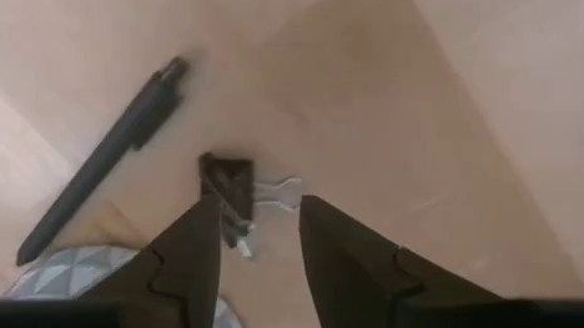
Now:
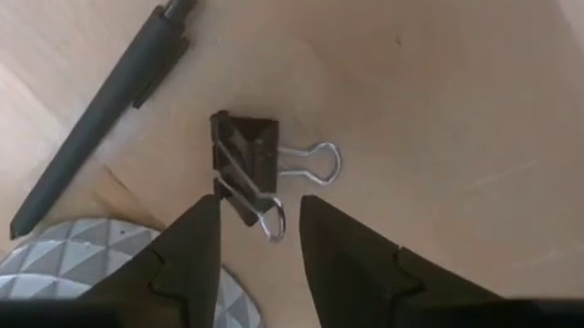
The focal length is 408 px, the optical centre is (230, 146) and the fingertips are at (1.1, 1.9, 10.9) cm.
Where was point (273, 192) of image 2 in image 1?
[250, 219]
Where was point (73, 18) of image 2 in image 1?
[80, 78]
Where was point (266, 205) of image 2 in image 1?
[244, 230]
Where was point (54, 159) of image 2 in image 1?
[62, 193]
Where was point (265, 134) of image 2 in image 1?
[242, 171]
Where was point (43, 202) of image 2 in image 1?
[49, 230]
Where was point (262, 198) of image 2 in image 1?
[242, 225]
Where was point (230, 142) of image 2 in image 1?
[215, 178]
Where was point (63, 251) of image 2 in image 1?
[70, 274]
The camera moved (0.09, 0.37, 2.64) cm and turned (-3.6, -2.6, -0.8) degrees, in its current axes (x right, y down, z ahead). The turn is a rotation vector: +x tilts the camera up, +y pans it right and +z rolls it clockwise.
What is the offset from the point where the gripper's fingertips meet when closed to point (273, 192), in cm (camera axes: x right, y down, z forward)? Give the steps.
In image 1: (250, 219)
Lens distortion: small
Corrected for the turn = (250, 219) rotated by (3.6, 2.6, 0.8) degrees = (268, 193)
Shift in x = 268 - 273 = -5 px, too small to triangulate
Depth ≈ 11.9 cm
Right of the camera = (x - centre x) · depth / focal length = (273 - 230) · 11.9 / 408 = 1.3 cm
Down from the camera = (y - centre y) · depth / focal length = (192 - 146) · 11.9 / 408 = 1.3 cm
From the fingertips = (right, down, depth) - fingertips = (1.3, 1.3, 11.9) - (1.1, 1.9, 10.9) = (0.2, -0.6, 1.0) cm
Would the fingertips close on that exact spot? maybe
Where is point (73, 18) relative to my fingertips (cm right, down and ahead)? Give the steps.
In image 1: (80, 78)
Lens distortion: small
Corrected for the turn = (80, 78) rotated by (3.6, 2.6, 0.8) degrees = (100, 51)
Shift in y = 51 - 18 = 33 px
Pixels from centre = 51 - 146 = -95 px
Depth = (focal length · move down - pixels from centre · move ahead) / shift = (408 · 0.37 - (-95) · 2.64) / 33 = (150.96 - (-250.8)) / 33 = 401.76 / 33 = 12.2 cm
Right of the camera = (x - centre x) · depth / focal length = (73 - 230) · 12.2 / 408 = -4.7 cm
Down from the camera = (y - centre y) · depth / focal length = (18 - 146) · 12.2 / 408 = -3.8 cm
From the fingertips = (right, down, depth) - fingertips = (-4.7, -3.8, 12.2) - (1.1, 1.9, 10.9) = (-5.8, -5.7, 1.3) cm
Would the fingertips close on that exact spot? no
